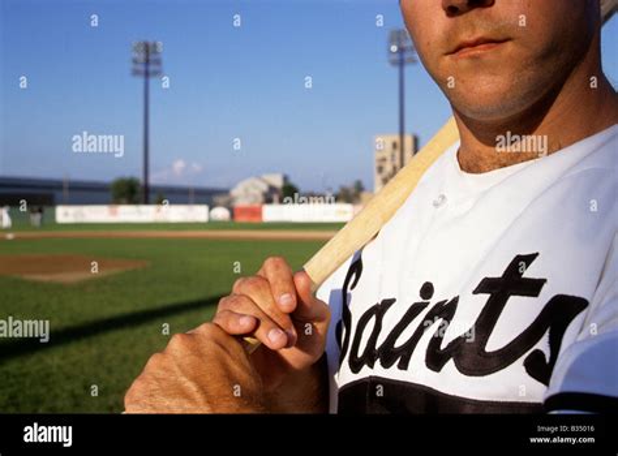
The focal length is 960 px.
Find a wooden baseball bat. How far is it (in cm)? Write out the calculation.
Position in the image: (374, 214)
Endpoints: (247, 349), (455, 125)
Apparent size = √((455 − 247)² + (349 − 125)²) = 306 px
Physical size ≈ 22.0 cm
Depth = focal length × physical size ÷ apparent size = 960 × 22.0 ÷ 306 = 69.0 cm
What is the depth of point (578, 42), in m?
0.57
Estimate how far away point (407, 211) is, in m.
0.68
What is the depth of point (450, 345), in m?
0.57
